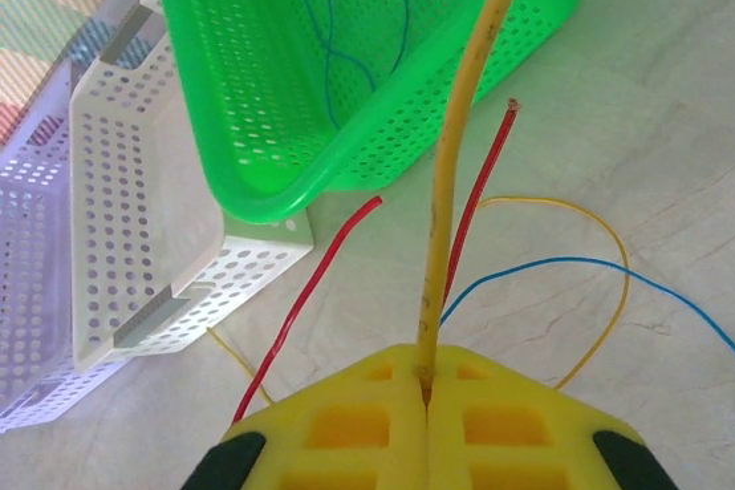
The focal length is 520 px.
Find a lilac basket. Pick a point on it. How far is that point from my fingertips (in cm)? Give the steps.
Where the fingertips would meet: at (426, 375), depth: about 9.3 cm
Lilac basket: at (40, 381), depth: about 44.9 cm
Forward = object depth - fingertip depth = 44.9 - 9.3 = 35.6 cm
Right of the fingertips: about -33.0 cm
Down from the fingertips: about 14.1 cm
Total distance = sqrt(forward^2 + right^2 + down^2) = sqrt(35.6^2 + (-33.0)^2 + 14.1^2) = 50.5 cm
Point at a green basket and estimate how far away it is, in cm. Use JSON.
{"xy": [296, 120], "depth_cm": 37.3}
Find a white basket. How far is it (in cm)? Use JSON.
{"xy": [163, 266], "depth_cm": 49.5}
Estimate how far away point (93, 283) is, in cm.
44.0
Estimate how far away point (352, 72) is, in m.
0.39
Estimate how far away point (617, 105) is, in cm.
26.6
